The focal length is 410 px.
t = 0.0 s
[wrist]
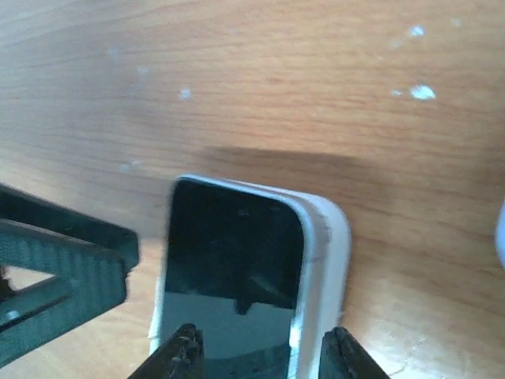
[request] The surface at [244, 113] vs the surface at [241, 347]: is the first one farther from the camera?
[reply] yes
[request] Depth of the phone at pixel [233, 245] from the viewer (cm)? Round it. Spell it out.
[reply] thirteen centimetres
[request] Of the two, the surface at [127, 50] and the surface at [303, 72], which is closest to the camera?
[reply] the surface at [303, 72]
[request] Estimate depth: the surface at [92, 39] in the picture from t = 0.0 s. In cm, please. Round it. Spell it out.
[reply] twenty-four centimetres
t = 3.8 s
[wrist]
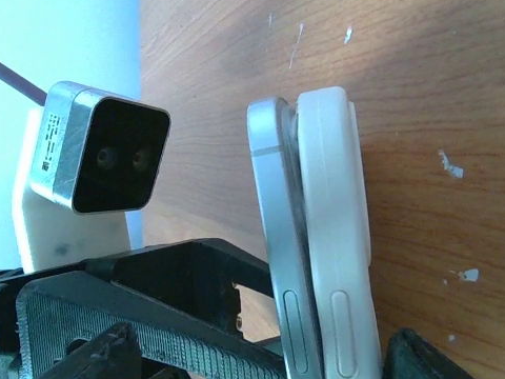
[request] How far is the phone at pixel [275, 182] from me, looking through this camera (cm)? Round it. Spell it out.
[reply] nine centimetres
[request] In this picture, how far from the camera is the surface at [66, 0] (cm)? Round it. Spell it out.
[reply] fifty-four centimetres
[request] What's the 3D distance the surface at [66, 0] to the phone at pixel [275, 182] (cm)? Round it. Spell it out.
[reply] fifty-seven centimetres
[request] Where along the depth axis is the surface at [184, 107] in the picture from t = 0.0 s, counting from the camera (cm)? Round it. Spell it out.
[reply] eighteen centimetres
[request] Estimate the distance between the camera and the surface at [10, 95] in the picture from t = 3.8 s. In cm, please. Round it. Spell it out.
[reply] fifty-three centimetres
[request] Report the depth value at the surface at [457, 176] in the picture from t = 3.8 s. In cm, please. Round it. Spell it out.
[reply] twelve centimetres
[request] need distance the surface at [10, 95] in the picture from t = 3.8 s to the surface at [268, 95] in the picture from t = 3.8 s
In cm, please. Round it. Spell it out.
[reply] forty-five centimetres
